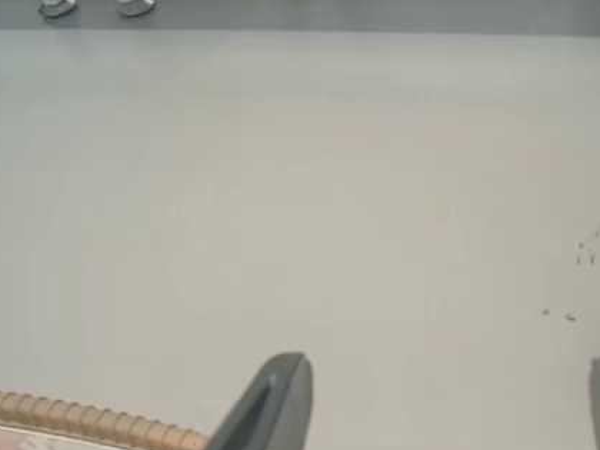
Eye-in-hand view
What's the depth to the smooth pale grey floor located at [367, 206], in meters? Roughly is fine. I'd say 0.51m.
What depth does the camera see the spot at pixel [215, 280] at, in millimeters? I'd say 493mm.
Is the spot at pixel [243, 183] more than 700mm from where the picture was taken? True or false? false
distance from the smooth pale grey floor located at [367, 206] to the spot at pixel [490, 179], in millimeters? Looks like 92mm.
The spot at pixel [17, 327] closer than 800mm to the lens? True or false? true
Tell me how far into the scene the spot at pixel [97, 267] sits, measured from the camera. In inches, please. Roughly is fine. About 21in.
